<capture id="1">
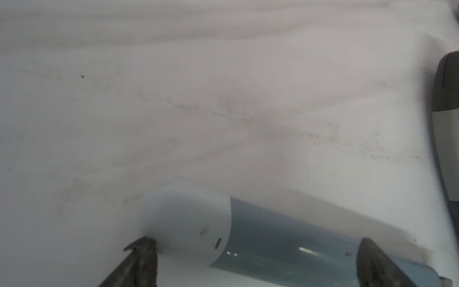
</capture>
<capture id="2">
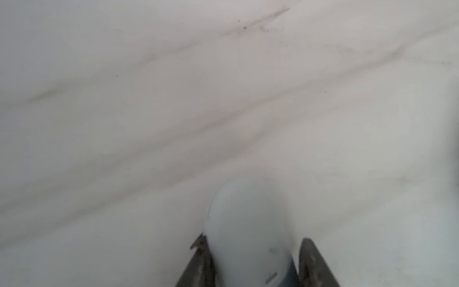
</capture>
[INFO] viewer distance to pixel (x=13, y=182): 0.101 metres
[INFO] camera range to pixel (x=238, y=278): 0.090 metres
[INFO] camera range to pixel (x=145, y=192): 0.103 metres
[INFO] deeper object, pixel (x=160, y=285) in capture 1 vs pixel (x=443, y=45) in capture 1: Pixel (x=443, y=45) in capture 1
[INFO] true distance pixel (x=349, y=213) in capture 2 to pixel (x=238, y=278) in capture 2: 0.050 metres
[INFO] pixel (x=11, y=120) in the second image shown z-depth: 0.101 metres
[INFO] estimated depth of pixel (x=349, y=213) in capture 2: 0.106 metres
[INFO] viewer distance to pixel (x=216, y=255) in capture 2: 0.095 metres
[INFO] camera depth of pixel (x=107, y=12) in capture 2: 0.101 metres
